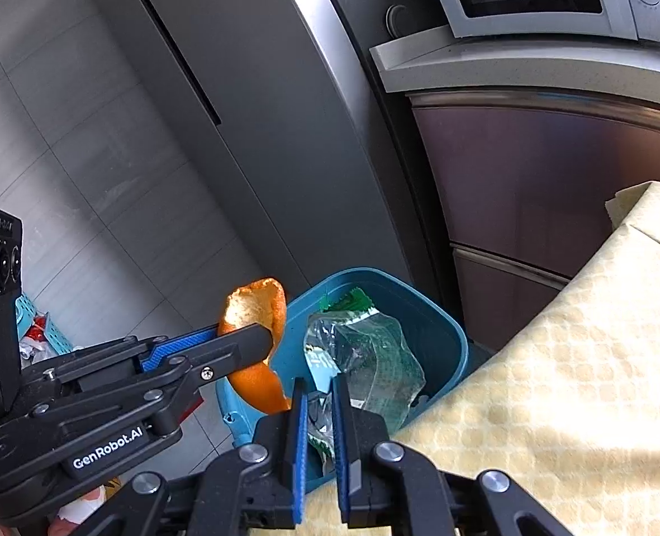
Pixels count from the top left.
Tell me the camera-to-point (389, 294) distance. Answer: 33.0 centimetres
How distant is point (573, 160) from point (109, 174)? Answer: 136.4 centimetres
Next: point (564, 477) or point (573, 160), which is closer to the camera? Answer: point (564, 477)
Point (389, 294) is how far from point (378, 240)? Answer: 39.1 centimetres
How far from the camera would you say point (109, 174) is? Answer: 106.8 centimetres
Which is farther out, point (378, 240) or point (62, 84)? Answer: point (62, 84)
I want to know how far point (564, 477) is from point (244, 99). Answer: 79.9 centimetres
